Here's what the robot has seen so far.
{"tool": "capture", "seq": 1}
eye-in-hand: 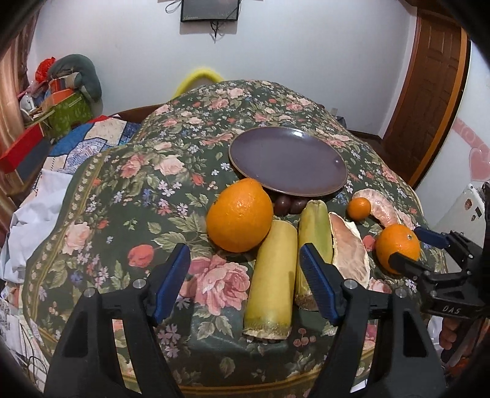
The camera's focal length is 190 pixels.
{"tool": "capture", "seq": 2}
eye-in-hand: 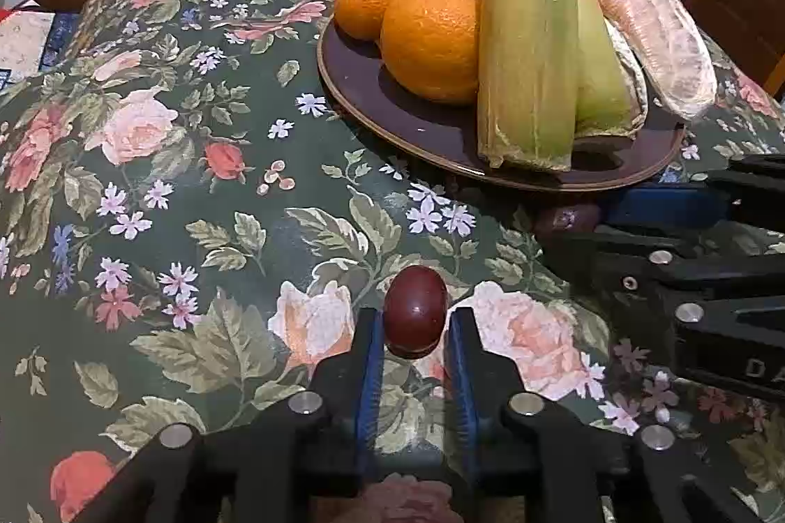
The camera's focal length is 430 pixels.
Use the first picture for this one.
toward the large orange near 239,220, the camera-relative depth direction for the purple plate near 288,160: closer
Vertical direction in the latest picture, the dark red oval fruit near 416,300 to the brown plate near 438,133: up.
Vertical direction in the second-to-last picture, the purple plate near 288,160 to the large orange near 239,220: down.
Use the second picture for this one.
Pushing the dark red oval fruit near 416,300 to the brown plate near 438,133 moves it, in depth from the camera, farther
